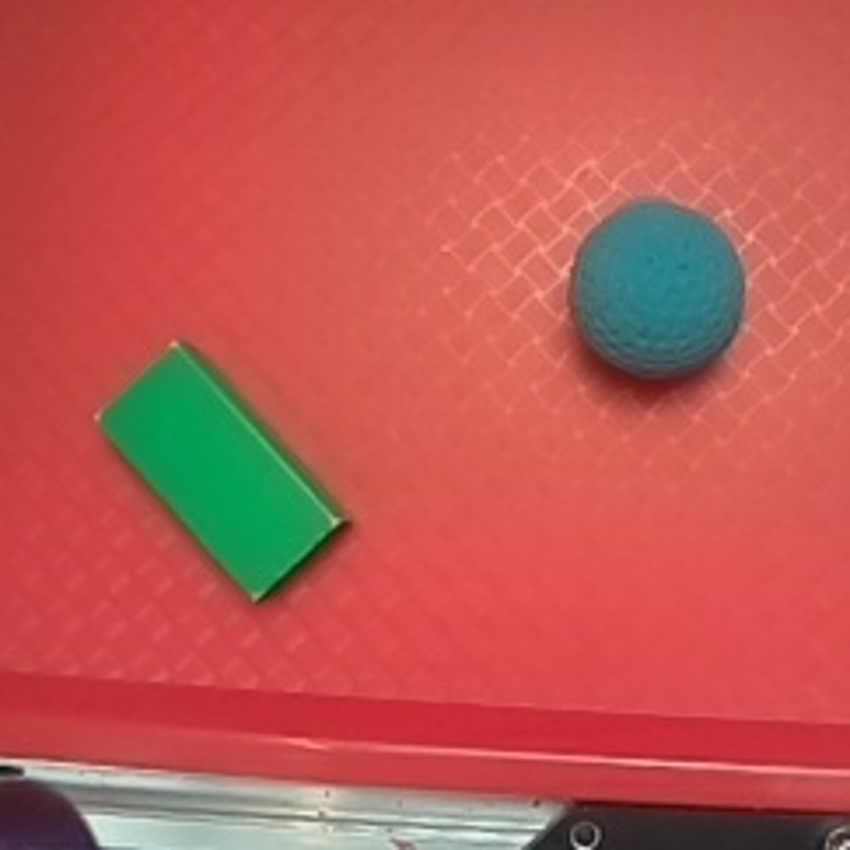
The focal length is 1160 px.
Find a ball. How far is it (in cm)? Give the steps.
Location: (655, 292)
Edges: (575, 264), (741, 319)
Size in the image = √((741 - 575)² + (319 - 264)²) = 175 px
Physical size ≈ 4.0 cm
Distance = focal length · physical size / size in the image = 1160 · 4.0 / 175 = 26.5 cm
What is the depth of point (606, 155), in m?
0.298
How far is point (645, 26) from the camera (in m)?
0.301
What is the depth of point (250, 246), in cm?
30.0
